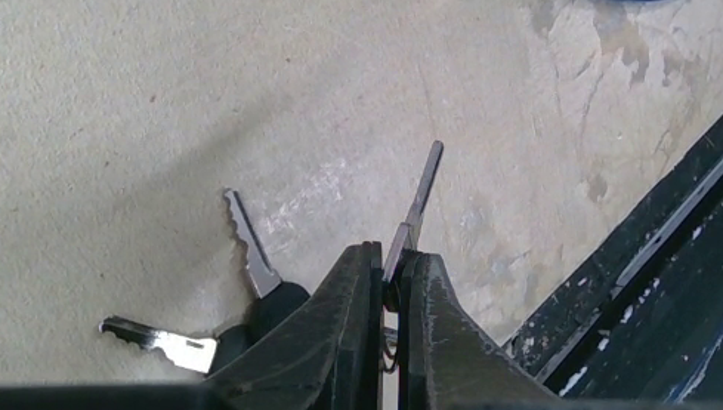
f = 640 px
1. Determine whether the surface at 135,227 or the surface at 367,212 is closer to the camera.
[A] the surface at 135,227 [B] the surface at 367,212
[A] the surface at 135,227
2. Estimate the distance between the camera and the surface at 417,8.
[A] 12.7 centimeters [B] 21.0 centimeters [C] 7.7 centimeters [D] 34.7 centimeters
[B] 21.0 centimeters
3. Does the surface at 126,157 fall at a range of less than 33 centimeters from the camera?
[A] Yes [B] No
[A] Yes
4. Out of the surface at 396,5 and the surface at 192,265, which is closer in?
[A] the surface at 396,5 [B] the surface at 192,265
[B] the surface at 192,265
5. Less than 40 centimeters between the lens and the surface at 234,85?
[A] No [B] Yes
[B] Yes
